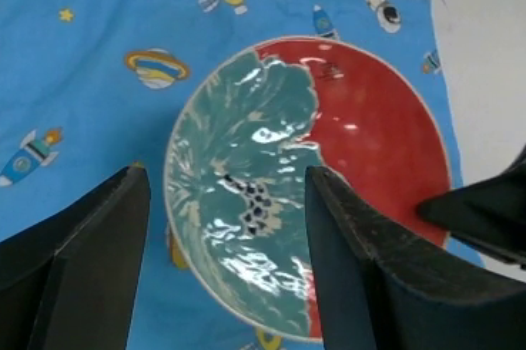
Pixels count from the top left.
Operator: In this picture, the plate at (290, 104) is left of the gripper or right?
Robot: Right
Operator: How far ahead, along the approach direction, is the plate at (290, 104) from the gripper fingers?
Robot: 183 millimeters
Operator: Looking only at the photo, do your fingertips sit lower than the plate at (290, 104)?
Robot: Yes
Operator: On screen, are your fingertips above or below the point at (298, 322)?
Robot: Above
